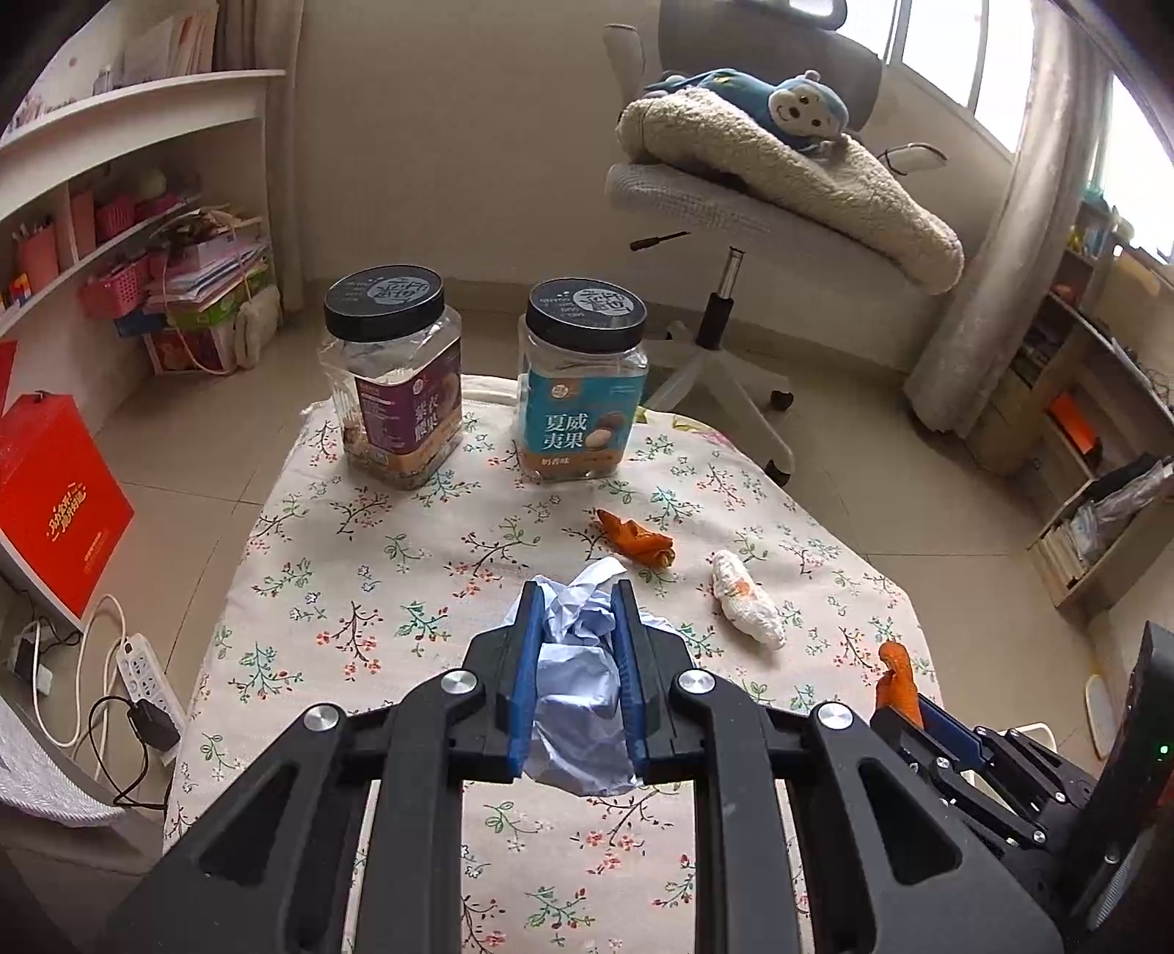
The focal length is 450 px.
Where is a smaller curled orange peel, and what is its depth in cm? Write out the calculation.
Pixel: (636, 541)
Edge pixels: (598, 526), (674, 560)
Size in the image = √((674 − 598)² + (560 − 526)²) = 83 px
Real size ≈ 6.8 cm
Depth = focal length × real size / size in the image = 450 × 6.8 / 83 = 36.9 cm
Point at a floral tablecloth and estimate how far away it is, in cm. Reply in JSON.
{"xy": [412, 587], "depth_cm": 31.4}
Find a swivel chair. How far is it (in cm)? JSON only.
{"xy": [734, 197], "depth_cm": 47.7}
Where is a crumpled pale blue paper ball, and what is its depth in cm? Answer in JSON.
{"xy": [579, 682], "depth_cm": 9.6}
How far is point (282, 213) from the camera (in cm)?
81.9
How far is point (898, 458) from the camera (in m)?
1.05
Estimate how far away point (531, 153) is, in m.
0.88
